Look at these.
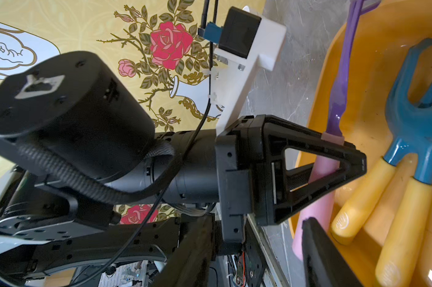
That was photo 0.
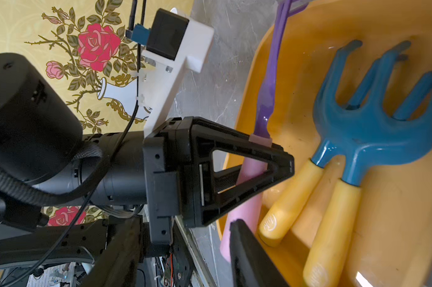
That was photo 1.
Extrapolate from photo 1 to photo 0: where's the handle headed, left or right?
right
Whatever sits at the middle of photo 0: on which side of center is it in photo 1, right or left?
left
